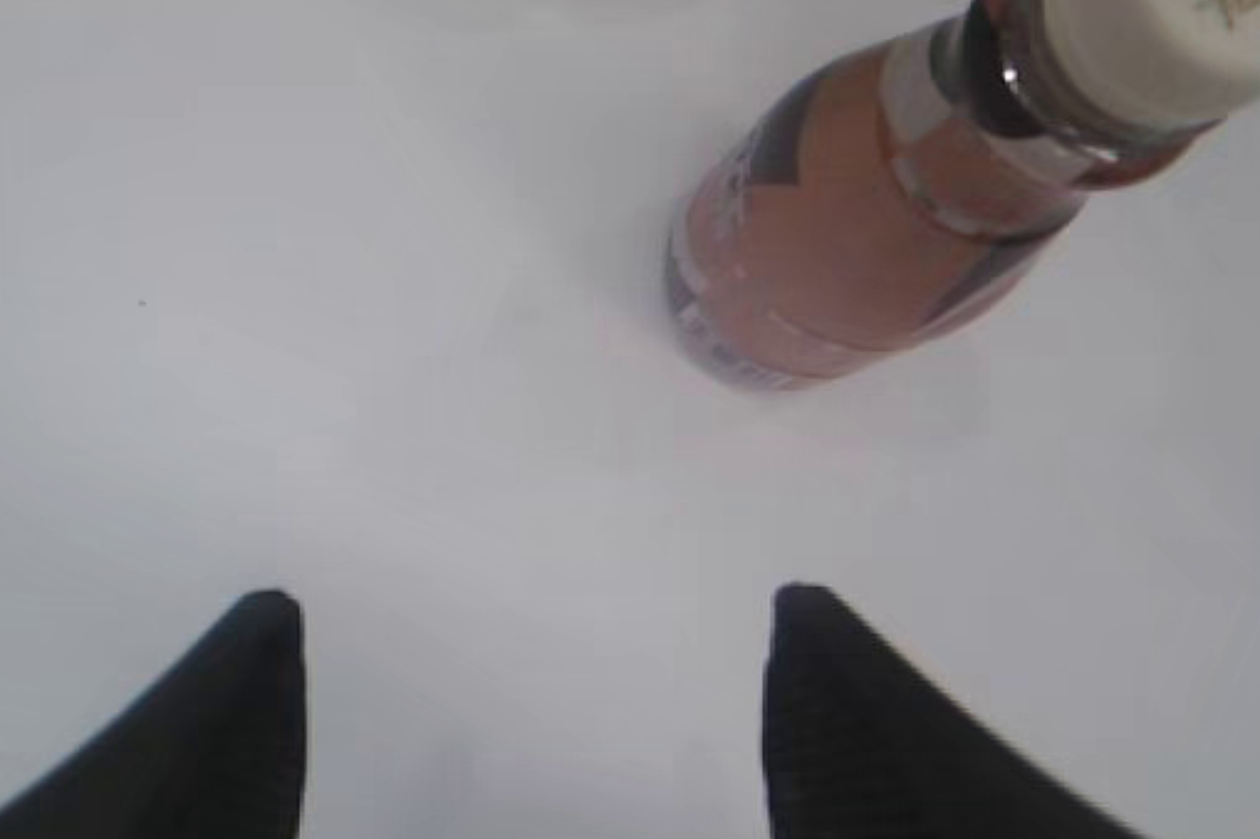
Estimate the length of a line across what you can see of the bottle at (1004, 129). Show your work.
Real size ≈ 3.7 cm
Opposite edges: (940, 23), (1064, 226)
Apparent size = sqrt((1064 - 940)^2 + (226 - 23)^2) = 238 px
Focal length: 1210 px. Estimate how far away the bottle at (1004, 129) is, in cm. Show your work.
Distance from the camera = focal length * real size / apparent size = 1210 * 3.7 / 238 = 18.8 cm
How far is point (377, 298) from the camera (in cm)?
28.4
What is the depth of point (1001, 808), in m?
0.080
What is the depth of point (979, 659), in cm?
29.1
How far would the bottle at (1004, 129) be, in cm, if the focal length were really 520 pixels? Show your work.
Distance from the camera = focal length * real size / apparent size = 520 * 3.7 / 238 = 8.1 cm
